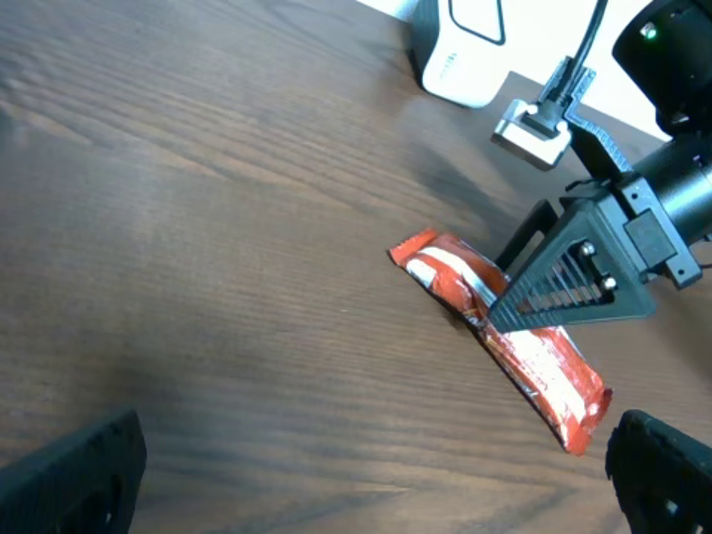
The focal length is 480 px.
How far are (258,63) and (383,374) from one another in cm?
27.4

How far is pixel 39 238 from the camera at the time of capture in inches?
9.00

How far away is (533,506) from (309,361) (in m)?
0.144

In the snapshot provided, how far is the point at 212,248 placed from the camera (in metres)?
0.266

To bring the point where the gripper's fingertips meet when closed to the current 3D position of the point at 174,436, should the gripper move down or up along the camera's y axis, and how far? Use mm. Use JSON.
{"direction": "down", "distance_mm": 37}

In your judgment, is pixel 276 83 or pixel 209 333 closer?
pixel 209 333

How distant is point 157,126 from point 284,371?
0.175m

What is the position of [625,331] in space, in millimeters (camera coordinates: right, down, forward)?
(223, 53, 388)

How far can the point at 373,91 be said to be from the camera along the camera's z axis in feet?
1.455

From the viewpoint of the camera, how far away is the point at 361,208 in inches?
13.34

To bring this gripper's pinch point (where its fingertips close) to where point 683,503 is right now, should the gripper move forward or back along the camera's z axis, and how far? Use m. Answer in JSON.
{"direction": "back", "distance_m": 0.027}

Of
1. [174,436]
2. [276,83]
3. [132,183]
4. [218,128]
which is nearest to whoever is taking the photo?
[174,436]

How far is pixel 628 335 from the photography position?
1.271ft

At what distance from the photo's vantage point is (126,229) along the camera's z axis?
251mm

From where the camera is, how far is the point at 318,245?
300mm

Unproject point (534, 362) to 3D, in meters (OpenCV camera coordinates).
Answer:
(0.110, 0.059, 0.292)

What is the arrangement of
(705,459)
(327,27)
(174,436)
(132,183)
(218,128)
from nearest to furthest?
1. (705,459)
2. (174,436)
3. (132,183)
4. (218,128)
5. (327,27)

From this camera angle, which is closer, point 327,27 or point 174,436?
point 174,436

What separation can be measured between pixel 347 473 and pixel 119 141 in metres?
0.223

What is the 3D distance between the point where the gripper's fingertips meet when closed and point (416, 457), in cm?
16.3

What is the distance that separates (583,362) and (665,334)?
0.165 m

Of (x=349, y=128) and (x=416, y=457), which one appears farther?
(x=349, y=128)

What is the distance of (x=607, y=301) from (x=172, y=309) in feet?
0.708

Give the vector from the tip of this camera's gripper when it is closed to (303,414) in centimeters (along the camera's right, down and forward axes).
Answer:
(-2.8, 3.7, 13.6)

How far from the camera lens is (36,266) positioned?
220mm

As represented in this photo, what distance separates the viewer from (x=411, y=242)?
33.2 cm

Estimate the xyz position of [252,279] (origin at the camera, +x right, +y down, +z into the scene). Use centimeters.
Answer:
(-5.6, 0.7, 26.5)
